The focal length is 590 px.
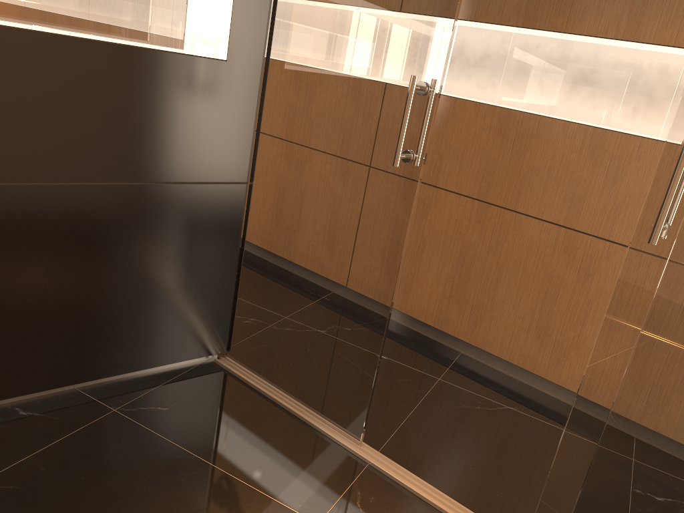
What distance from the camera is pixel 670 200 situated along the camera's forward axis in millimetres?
1599

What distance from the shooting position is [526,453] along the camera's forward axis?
2723 mm

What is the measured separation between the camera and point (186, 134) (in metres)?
2.43

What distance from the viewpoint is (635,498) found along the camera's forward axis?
1814mm

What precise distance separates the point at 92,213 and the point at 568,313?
235 cm

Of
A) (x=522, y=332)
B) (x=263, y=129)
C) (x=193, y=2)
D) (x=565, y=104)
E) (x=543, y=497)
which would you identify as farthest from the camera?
(x=522, y=332)

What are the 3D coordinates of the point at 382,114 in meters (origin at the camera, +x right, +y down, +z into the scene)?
(0.15, -0.53, 2.21)

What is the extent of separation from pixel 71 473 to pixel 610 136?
2.73 metres

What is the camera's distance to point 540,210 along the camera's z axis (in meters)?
3.12

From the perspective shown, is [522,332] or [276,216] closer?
[276,216]

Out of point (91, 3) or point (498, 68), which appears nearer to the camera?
point (91, 3)

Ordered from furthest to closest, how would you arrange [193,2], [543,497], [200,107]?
[200,107]
[193,2]
[543,497]

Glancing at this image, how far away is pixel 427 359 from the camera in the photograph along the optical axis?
135 inches

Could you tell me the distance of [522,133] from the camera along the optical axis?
3.12m

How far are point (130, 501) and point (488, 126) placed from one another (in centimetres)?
248

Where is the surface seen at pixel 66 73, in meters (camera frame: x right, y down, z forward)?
(-0.96, -0.64, 2.06)

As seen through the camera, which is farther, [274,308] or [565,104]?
[565,104]

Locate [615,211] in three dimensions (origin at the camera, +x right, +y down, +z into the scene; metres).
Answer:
(1.34, -0.22, 2.89)

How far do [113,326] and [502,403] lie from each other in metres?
1.96

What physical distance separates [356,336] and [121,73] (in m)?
1.36

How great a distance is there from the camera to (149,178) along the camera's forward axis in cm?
240

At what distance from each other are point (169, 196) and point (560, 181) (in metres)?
1.93

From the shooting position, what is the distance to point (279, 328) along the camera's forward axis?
8.91 ft
